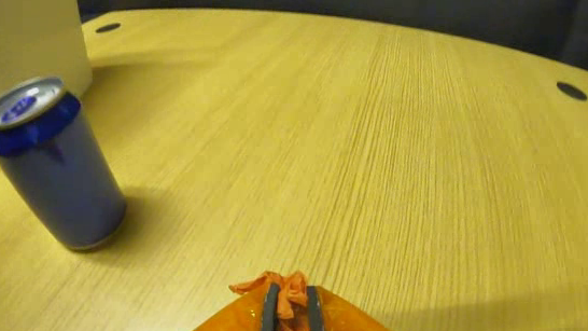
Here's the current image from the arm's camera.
Is the pop can at <56, 163> more distant from the camera than 30 cm? -> no
What depth would a depth sensor at the camera report for the spot at <559, 85> (cm)? -> It's roughly 37.5 cm from the lens.
is the spot at <414, 283> behind the spot at <365, 153> depth-wise -> no
